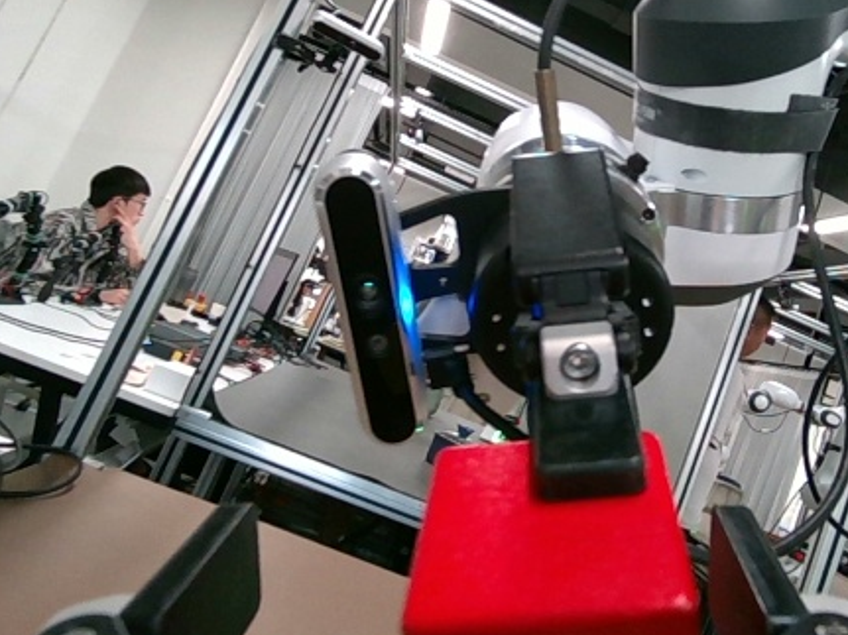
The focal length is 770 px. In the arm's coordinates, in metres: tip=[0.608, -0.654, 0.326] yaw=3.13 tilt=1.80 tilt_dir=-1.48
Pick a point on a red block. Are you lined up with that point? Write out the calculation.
Red block: pixel (536, 598)
Going straight down, the gripper lands at: (487, 520)
Error right in the picture ≈ 0.013 m
Error up in the picture ≈ -0.022 m
Picture right, in the arm's axes = (cos(yaw), sin(yaw)) = (cos(3.13), sin(3.13)) = (-1.000, 0.012)
Picture up, in the arm's axes = (-sin(yaw), cos(yaw)) = (-0.012, -1.000)
Move = error right × picture right + error up × picture up = 0.013 × (-1.000, 0.012) + (-0.022) × (-0.012, -1.000) = (-0.013, 0.022) m
New position = tip + move = (0.608, -0.654) + (-0.013, 0.022) = (0.595, -0.632) m
Length of the move = √((-0.013)² + 0.022²) = 0.026 m
Lined up (within 0.02 m)? 0.026 ≥ 0.02, so no
